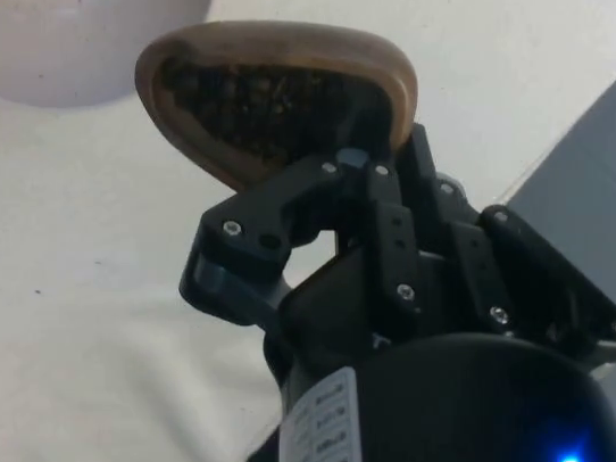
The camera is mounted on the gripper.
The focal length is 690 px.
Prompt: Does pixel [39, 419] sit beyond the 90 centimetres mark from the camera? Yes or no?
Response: no

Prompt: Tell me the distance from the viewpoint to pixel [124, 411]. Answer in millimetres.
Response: 612 millimetres

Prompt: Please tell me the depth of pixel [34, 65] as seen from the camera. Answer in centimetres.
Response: 30.8 centimetres

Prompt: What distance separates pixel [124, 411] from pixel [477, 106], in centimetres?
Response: 39.6 centimetres

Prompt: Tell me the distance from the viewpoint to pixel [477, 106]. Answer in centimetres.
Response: 53.8 centimetres

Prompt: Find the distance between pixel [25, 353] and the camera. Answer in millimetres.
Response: 493 millimetres

